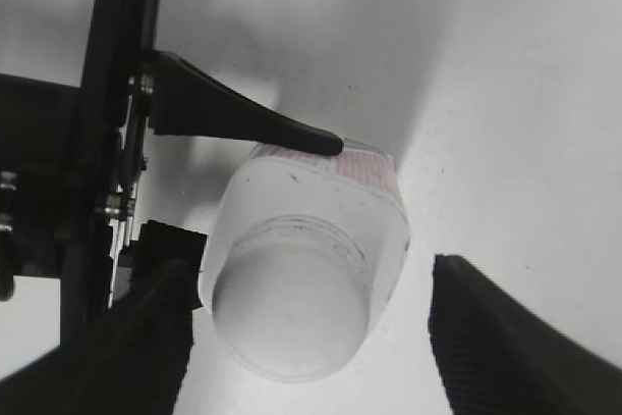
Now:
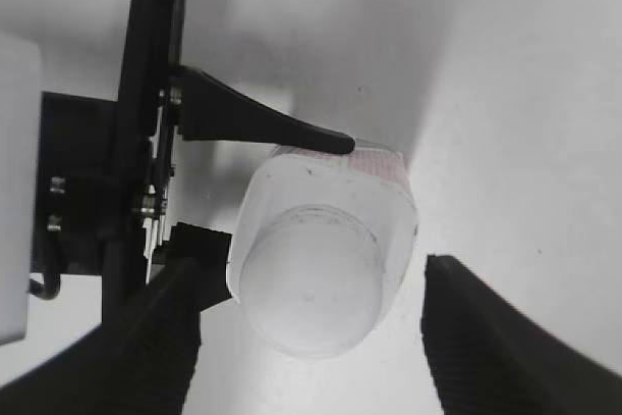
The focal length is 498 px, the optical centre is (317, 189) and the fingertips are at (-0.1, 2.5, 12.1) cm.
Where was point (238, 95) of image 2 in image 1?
[218, 86]
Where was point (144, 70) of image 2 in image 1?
[111, 55]
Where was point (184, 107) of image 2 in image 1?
[156, 98]
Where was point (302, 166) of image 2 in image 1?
[286, 171]
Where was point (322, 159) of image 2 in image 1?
[307, 163]
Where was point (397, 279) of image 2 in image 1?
[384, 299]
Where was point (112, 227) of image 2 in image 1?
[72, 228]
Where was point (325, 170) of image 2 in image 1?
[310, 177]
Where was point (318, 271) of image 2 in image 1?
[300, 293]
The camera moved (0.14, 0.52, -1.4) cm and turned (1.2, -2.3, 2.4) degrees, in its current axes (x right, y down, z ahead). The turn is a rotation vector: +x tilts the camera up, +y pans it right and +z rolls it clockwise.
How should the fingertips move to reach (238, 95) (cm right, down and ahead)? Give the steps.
In image 1: (218, 86)
Lens distortion: small
With the camera's turn undone = (218, 86) rotated by (-1.2, 2.3, -2.4) degrees = (235, 101)
Parallax in y = 101 − 95 = 6 px, too small to triangulate
Estimated depth ≈ 17.9 cm
Right of the camera = (x − centre x) × depth / focal length = (238 − 317) × 17.9 / 498 = -2.8 cm
Down from the camera = (y − centre y) × depth / focal length = (95 − 189) × 17.9 / 498 = -3.4 cm
Offset = (right, down, depth) − fingertips = (-2.8, -3.4, 17.9) − (-0.1, 2.5, 12.1) = (-2.7, -5.9, 5.8) cm
Between the fingers? no
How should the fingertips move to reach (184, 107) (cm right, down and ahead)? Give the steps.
In image 1: (156, 98)
Lens distortion: small
With the camera's turn undone = (156, 98) rotated by (-1.2, 2.3, -2.4) degrees = (175, 116)
Parallax in x = 175 − 184 = -9 px, too small to triangulate
Estimated depth ≈ 17.4 cm
Right of the camera = (x − centre x) × depth / focal length = (184 − 317) × 17.4 / 498 = -4.6 cm
Down from the camera = (y − centre y) × depth / focal length = (107 − 189) × 17.4 / 498 = -2.9 cm
Offset = (right, down, depth) − fingertips = (-4.6, -2.9, 17.4) − (-0.1, 2.5, 12.1) = (-4.5, -5.4, 5.3) cm
Between the fingers? no
